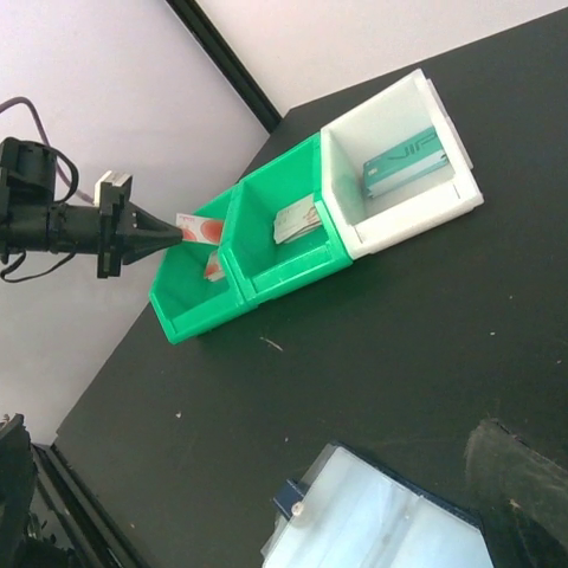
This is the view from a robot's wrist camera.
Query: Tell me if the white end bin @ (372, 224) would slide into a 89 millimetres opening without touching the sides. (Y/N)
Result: N.
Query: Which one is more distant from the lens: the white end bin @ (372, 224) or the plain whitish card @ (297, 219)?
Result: The plain whitish card.
